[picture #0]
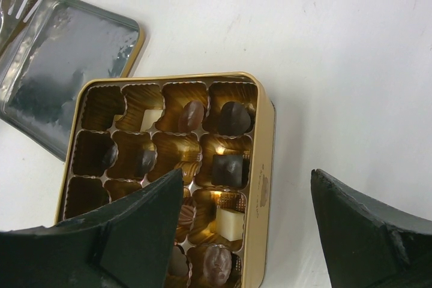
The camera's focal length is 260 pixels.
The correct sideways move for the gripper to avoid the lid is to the right.
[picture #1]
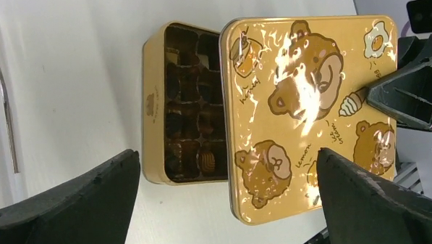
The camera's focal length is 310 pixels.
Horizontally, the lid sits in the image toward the right.
